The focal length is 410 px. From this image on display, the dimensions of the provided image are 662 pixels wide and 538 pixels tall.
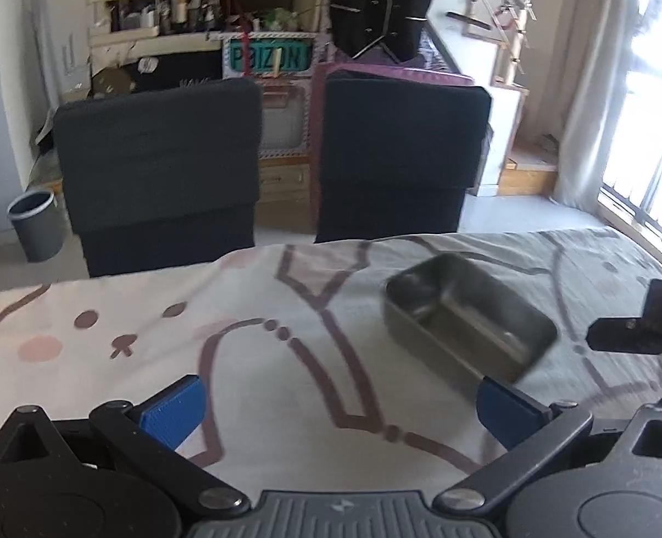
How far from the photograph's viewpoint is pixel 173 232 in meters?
0.79

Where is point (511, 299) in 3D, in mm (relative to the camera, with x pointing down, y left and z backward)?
(27, -162, -342)

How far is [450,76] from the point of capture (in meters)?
1.69

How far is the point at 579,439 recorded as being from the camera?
7.5cm

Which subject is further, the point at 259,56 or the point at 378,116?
the point at 259,56

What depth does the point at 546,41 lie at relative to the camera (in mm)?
2311

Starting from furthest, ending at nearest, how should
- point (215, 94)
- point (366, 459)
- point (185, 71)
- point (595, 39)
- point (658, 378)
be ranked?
point (595, 39) > point (185, 71) > point (215, 94) > point (658, 378) > point (366, 459)

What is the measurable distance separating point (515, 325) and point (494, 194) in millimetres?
2309

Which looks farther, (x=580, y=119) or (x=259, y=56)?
(x=580, y=119)

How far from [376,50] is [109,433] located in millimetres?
1885

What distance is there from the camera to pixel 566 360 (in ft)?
1.10

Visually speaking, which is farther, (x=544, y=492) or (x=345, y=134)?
(x=345, y=134)

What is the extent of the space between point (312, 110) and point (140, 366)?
1.64 meters

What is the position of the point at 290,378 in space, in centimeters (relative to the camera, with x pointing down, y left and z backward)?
(8.4, 3.1, -30.5)

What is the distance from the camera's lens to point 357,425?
10.94 inches

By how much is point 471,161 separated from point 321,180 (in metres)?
0.37

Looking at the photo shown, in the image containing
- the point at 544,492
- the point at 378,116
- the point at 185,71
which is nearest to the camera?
the point at 544,492

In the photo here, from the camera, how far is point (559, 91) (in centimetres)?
246.3

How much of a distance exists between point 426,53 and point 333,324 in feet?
6.02

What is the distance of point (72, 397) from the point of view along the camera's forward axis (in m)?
0.26

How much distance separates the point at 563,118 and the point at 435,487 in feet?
9.86

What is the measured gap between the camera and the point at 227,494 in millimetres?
59

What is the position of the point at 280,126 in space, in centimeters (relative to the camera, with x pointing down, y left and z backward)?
(-67.0, 23.8, -183.8)
